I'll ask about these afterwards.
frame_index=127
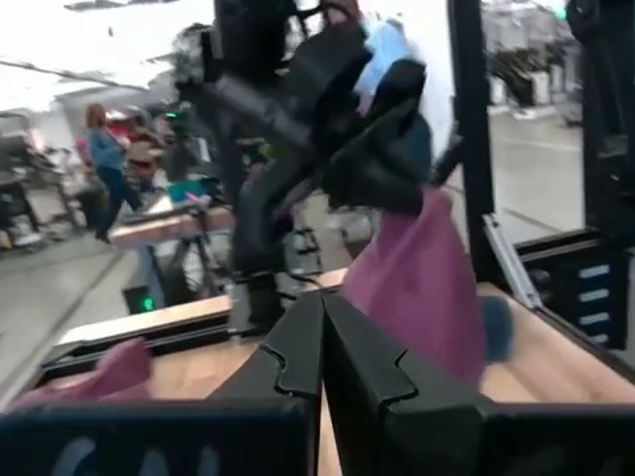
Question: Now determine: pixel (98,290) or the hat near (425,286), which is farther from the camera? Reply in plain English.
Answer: It's pixel (98,290).

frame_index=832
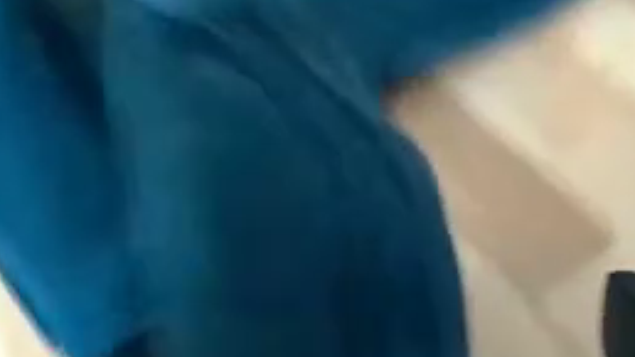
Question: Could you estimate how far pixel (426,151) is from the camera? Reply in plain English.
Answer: Depth: 1.1 feet.

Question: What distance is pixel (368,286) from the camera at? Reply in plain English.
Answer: About 0.4 feet from the camera.

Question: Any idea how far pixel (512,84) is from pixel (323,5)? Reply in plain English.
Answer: It's about 0.3 feet.

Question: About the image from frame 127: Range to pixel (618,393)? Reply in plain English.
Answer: The depth is 1.4 feet.

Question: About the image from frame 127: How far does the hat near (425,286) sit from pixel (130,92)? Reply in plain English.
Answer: Roughly 16.1 feet in a straight line.

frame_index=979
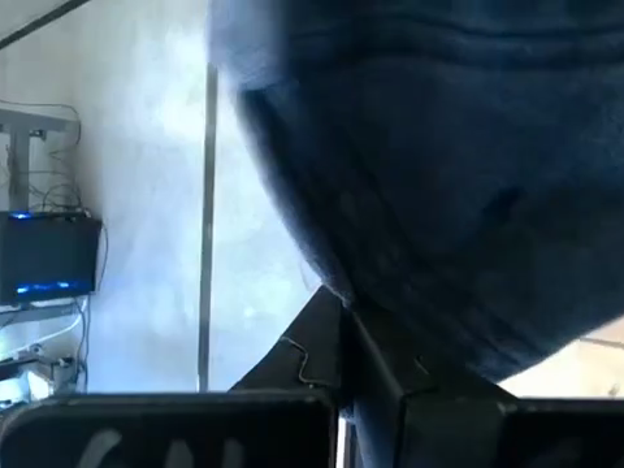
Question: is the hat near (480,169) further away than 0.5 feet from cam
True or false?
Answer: False.

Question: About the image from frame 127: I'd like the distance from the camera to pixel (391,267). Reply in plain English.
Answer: That's 0.9 feet.

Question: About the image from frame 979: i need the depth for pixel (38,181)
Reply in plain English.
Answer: Close to 8.9 feet.

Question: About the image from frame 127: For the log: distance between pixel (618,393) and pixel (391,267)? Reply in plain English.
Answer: My estimate is 1.1 feet.

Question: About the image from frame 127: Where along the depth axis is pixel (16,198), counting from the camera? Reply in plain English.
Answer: Its depth is about 14.8 feet.

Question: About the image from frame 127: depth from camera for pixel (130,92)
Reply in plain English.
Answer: It's roughly 14.6 feet from the lens.

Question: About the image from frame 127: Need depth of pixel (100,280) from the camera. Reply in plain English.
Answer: The depth is 12.6 feet.

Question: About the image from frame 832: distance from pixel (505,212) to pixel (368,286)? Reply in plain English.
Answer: Looks like 0.7 feet.

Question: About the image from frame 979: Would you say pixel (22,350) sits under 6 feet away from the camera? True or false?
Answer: False.

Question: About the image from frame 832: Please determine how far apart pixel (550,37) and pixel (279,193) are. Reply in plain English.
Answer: About 0.9 feet apart.

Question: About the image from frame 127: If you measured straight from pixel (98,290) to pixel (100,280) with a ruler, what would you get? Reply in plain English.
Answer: It's about 0.8 feet.

